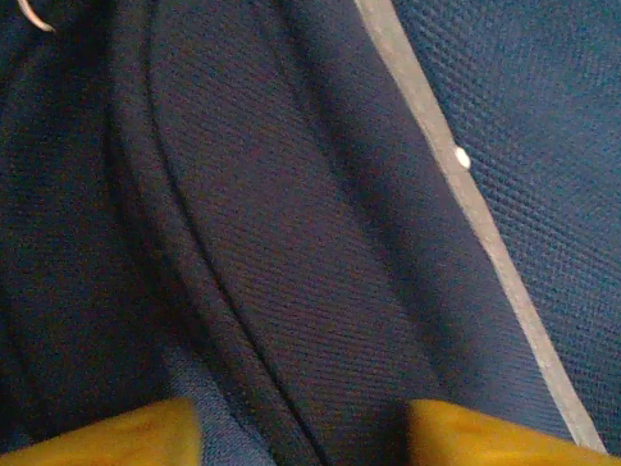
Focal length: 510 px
Find the distance between pixel (x=62, y=373) and pixel (x=352, y=56).
A. 15.8 centimeters
B. 34.1 centimeters
C. 7.4 centimeters
=> C. 7.4 centimeters
How far into the scene is pixel (x=234, y=348), counting from the camera?
A. 8.0 centimeters
B. 11.3 centimeters
=> A. 8.0 centimeters
Length of the straight line joining pixel (x=234, y=348) and pixel (x=606, y=314)?
A. 16.0 centimeters
B. 25.5 centimeters
C. 10.1 centimeters
=> C. 10.1 centimeters
Pixel (x=506, y=92) vs pixel (x=62, y=373), which is nearer the lens?
A. pixel (x=62, y=373)
B. pixel (x=506, y=92)
=> A. pixel (x=62, y=373)
which of pixel (x=429, y=156) and pixel (x=606, y=314) does the camera see from farther away
A. pixel (x=606, y=314)
B. pixel (x=429, y=156)
=> A. pixel (x=606, y=314)
How far does the camera sit from pixel (x=548, y=425)?
A. 8.3 centimeters
B. 12.2 centimeters
=> B. 12.2 centimeters
